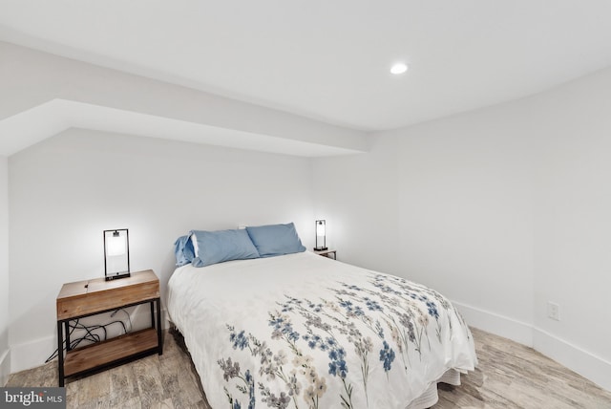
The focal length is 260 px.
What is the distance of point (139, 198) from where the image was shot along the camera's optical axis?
2.69 m

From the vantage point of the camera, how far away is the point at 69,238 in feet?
7.69

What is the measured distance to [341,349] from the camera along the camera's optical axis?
1.32 m

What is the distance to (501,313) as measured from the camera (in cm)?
259

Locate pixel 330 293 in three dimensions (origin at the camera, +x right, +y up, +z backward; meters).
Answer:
(0.18, -0.65, -1.91)

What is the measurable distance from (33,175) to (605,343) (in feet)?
15.2

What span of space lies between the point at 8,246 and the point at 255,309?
2104 millimetres

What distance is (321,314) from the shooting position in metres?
1.60

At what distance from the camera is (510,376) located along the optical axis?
198 centimetres

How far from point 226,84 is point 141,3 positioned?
33.1 inches

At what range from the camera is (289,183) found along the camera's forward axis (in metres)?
3.95

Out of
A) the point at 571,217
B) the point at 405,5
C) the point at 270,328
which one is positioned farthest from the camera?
the point at 571,217

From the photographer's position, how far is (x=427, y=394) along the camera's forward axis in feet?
5.43

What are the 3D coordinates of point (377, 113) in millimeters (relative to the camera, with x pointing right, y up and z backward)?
(756, 956, -2756)

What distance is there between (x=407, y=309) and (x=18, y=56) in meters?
2.76

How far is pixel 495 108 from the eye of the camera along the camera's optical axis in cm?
254

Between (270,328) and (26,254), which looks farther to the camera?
(26,254)

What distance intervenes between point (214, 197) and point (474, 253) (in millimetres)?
2966

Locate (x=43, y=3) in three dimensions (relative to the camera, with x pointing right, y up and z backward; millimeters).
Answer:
(-1187, 910, -1190)

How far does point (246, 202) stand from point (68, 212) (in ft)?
5.75

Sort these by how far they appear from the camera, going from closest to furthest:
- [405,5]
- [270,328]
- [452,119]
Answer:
1. [405,5]
2. [270,328]
3. [452,119]

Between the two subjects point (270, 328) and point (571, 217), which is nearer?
point (270, 328)

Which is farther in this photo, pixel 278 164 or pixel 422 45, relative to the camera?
pixel 278 164
